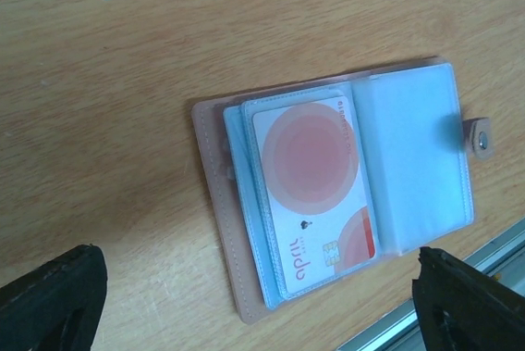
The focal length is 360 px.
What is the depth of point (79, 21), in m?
0.15
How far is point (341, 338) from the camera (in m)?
0.19
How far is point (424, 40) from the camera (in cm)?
21.4
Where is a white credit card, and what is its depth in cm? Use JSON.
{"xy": [310, 153], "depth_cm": 17.3}
